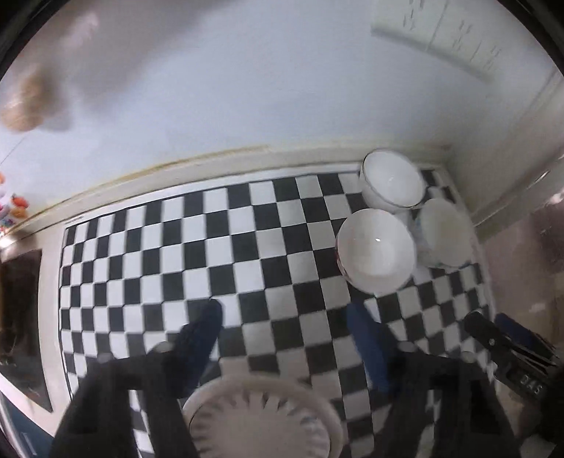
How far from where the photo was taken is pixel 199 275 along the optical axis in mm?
297

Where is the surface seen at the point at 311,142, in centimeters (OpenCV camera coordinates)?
(4.8, -14.4, 35.4)

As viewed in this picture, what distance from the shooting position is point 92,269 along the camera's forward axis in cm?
29.3

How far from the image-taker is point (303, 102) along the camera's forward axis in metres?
0.286

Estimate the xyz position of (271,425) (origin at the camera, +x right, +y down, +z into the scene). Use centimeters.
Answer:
(-1.3, 23.9, 19.8)

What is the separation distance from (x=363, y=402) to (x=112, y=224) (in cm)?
50.4

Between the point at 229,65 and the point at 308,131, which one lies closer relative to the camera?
the point at 229,65

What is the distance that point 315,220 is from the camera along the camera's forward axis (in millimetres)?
336

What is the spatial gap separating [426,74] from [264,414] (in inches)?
20.95

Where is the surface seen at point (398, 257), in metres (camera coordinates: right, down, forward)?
(0.171, 0.041, 0.300)

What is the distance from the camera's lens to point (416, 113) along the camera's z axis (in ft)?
1.010

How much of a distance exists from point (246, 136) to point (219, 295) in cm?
23.9

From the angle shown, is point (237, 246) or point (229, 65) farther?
point (237, 246)

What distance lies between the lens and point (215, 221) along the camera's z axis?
1.089 ft

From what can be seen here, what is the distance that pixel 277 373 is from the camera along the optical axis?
9.67 inches

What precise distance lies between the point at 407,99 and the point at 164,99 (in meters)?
0.365

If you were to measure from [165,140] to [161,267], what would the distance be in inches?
7.73

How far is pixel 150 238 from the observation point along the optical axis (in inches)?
12.51

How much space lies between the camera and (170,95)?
0.772ft

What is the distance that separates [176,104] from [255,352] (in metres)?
0.347
